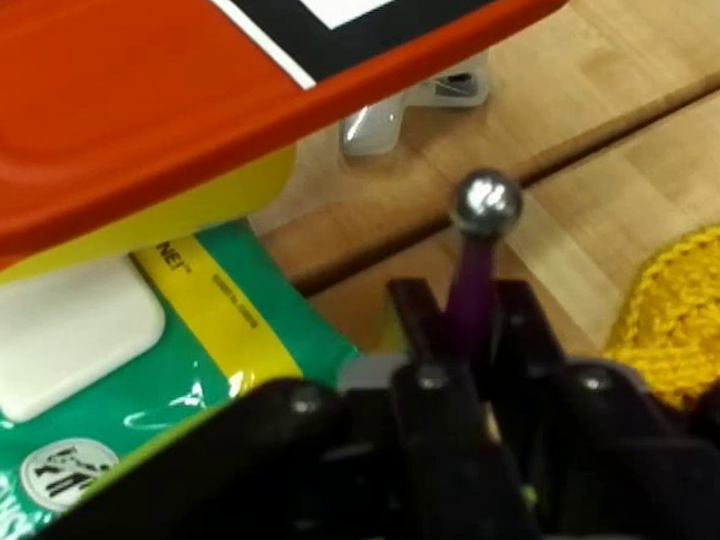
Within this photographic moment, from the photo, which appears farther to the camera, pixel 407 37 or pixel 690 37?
pixel 690 37

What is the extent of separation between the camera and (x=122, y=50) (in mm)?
269

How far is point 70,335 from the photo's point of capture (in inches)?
11.57

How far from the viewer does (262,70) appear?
265 millimetres

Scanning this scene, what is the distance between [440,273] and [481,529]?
289 mm

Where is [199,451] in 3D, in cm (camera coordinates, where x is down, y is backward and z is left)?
(2.2, -10.8, 1.9)

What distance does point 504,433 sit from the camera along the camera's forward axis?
0.151 meters

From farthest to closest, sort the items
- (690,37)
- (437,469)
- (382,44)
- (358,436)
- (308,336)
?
(690,37)
(308,336)
(382,44)
(358,436)
(437,469)

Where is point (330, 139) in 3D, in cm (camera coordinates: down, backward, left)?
(-6.0, -40.9, 1.4)

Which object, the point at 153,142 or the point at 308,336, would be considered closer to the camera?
the point at 153,142

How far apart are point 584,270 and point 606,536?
0.287m

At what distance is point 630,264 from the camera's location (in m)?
0.392

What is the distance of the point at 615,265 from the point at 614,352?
10.7 cm

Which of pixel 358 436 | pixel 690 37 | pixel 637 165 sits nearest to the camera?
pixel 358 436

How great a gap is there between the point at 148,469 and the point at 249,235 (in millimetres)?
224

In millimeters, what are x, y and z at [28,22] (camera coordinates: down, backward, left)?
(-78, -275, 104)

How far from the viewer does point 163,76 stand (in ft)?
0.861

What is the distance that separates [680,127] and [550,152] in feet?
0.223

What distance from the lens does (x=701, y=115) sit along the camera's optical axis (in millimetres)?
445

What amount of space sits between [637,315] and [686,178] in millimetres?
120

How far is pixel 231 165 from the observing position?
0.782 ft

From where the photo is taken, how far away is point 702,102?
452 millimetres

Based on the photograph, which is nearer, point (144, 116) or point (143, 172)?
point (143, 172)
